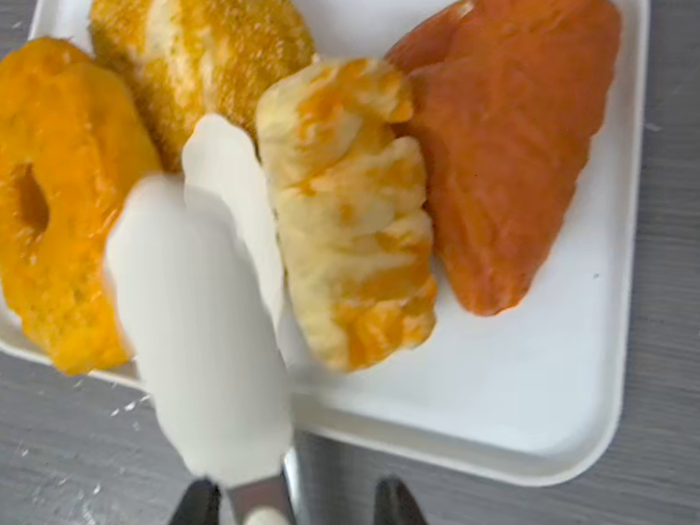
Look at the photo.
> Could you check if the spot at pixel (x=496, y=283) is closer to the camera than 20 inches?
yes
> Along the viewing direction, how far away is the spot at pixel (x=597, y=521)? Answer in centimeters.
27 centimeters
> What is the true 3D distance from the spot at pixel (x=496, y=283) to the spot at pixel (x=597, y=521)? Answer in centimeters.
9 centimeters
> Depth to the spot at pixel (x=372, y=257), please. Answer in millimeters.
230 millimeters
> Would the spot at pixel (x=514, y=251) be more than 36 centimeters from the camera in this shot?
no
